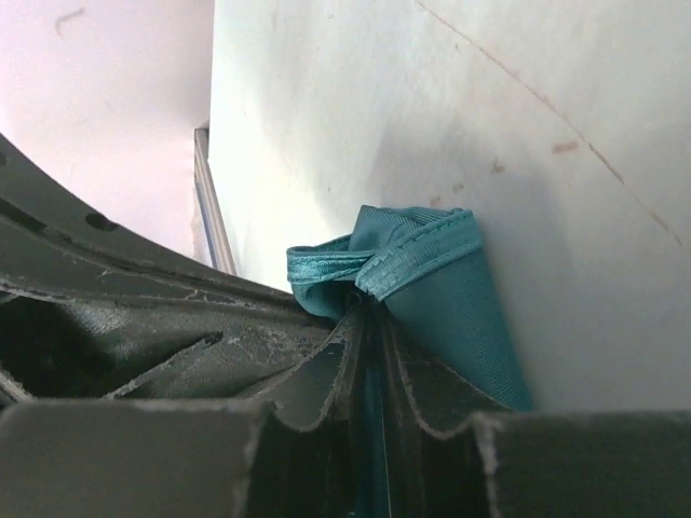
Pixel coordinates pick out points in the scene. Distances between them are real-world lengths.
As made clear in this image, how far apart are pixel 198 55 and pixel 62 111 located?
0.513 ft

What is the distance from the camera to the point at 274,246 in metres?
0.296

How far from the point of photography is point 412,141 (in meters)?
0.137

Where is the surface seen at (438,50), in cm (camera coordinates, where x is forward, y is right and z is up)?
(12.1, 2.5, 5.5)

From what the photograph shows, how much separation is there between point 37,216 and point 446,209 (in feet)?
0.378

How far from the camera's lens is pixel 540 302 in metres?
0.097

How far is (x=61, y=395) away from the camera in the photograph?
140 mm

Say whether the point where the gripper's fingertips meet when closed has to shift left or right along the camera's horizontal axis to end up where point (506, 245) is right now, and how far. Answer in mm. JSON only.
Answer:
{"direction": "right", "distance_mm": 28}

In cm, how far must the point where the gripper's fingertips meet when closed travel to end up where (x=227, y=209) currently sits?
31.9

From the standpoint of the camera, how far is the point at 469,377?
0.344 ft

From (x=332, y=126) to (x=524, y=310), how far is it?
0.121m

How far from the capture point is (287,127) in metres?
0.248

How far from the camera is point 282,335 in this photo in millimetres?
139

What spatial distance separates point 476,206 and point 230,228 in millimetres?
349

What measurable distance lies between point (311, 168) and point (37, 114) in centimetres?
43.4

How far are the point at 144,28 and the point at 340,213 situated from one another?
15.55 inches

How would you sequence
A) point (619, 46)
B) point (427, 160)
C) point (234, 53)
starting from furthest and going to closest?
point (234, 53) → point (427, 160) → point (619, 46)

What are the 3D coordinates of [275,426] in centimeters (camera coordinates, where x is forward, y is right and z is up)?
(3.7, -0.5, -1.3)

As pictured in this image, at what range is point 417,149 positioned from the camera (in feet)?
0.445

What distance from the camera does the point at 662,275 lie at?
0.072 meters

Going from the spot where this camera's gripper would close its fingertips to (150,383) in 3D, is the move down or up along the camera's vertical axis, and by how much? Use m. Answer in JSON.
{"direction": "down", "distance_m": 0.021}

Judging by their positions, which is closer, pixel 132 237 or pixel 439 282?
pixel 439 282

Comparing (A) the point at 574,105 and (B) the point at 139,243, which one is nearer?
(A) the point at 574,105

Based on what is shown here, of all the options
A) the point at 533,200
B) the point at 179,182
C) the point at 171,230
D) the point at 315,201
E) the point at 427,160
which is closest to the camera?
the point at 533,200

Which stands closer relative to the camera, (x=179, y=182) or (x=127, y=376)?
(x=127, y=376)

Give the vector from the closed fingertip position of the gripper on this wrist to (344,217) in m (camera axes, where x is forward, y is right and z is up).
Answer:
(0.040, -0.009, 0.034)

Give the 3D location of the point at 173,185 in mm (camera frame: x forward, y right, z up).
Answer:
(639, -229, 99)
